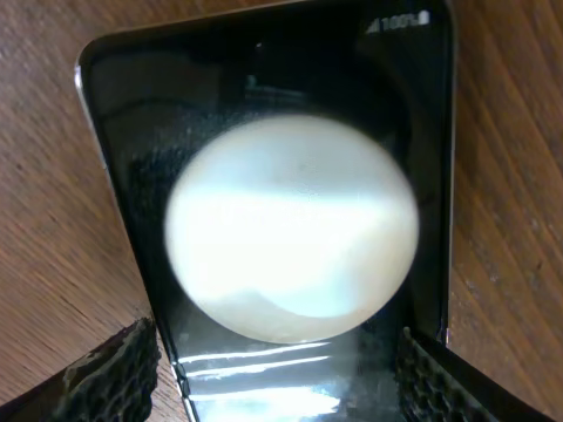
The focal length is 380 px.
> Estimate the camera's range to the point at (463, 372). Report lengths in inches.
Roughly 2.8 in from the viewpoint.
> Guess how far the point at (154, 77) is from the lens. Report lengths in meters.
0.077 m or so.
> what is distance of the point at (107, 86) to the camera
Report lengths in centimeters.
Around 7.8 cm.
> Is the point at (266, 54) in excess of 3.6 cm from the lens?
Yes
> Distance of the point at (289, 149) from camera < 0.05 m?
No
